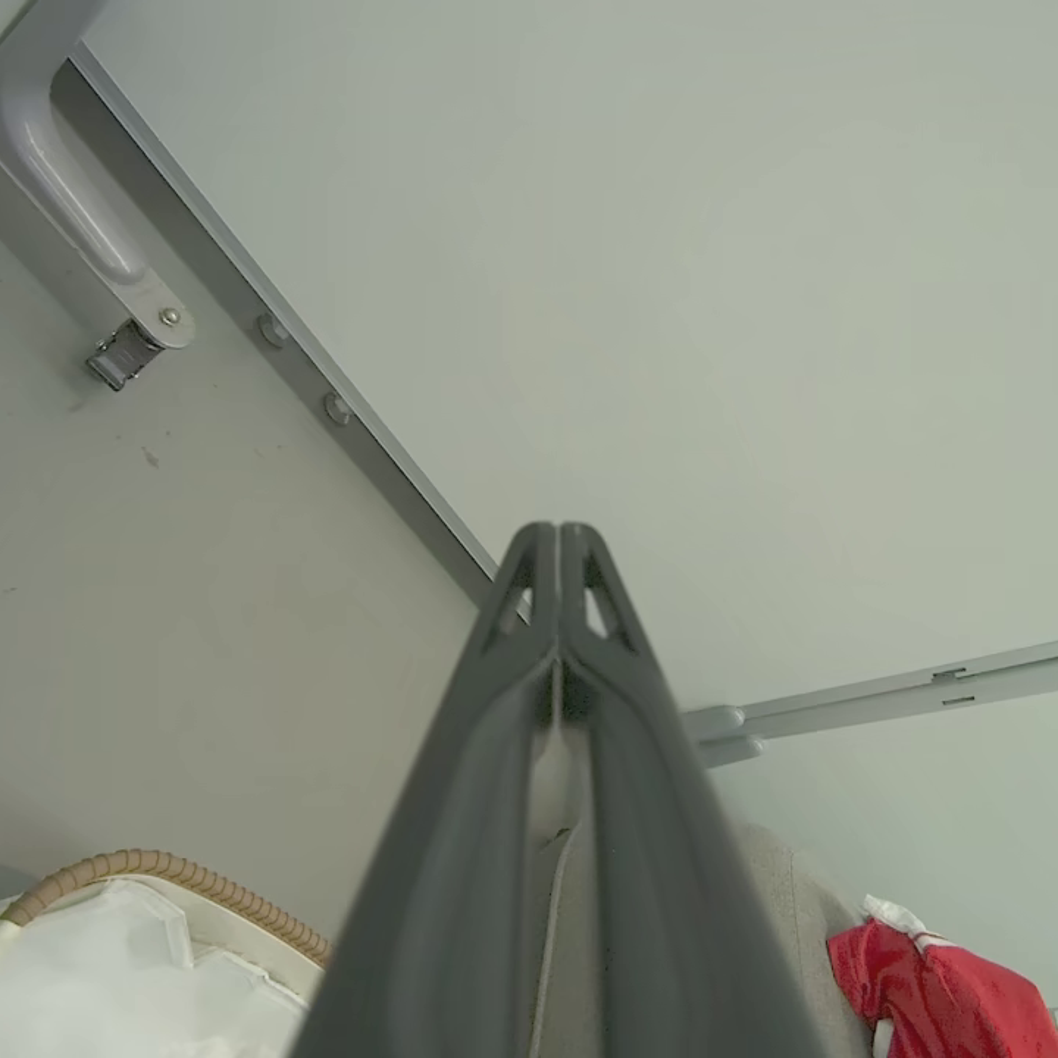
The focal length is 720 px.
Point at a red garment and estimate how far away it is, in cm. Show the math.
Location: (963, 1008)
Endpoints: (841, 988), (1035, 988)
Apparent size = 1035 - 841 = 194 px
Real size ≈ 13.7 cm
Distance = focal length · real size / apparent size = 720 · 13.7 / 194 = 50.8 cm
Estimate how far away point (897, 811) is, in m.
0.984
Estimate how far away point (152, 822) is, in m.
0.487
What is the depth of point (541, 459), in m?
0.713
